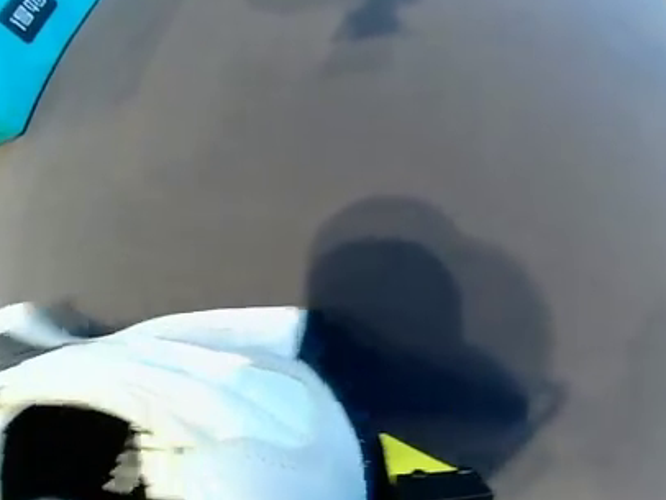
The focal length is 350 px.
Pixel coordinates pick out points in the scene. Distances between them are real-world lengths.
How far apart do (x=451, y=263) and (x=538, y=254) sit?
45 mm

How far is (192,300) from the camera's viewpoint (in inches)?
6.18

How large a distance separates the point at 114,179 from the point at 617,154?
29.9 cm

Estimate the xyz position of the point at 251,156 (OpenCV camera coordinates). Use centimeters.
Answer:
(-4.1, -4.8, 16.8)

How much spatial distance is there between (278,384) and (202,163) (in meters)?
0.13

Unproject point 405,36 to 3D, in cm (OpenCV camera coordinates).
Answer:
(4.1, -12.9, 17.5)

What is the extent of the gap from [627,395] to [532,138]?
149 millimetres

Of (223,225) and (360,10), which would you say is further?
(360,10)

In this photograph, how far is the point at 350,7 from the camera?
0.605 ft

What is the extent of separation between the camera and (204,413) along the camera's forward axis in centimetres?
7.3

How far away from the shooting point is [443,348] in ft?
0.46

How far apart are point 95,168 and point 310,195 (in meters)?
0.15

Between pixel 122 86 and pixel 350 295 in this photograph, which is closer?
pixel 350 295

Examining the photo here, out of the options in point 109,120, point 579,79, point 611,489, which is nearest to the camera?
point 611,489

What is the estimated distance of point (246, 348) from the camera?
11.9 cm

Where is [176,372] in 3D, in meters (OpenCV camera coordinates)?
(-0.042, 0.031, 0.082)

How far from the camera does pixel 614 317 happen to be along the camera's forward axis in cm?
13.3

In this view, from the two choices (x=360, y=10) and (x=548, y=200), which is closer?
(x=548, y=200)

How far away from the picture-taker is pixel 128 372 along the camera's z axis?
0.08 m

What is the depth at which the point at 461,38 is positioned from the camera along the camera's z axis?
0.565ft

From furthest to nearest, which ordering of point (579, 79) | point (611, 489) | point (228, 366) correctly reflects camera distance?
1. point (579, 79)
2. point (611, 489)
3. point (228, 366)

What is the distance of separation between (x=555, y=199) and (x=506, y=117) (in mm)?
50

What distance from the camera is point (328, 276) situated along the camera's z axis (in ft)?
0.50
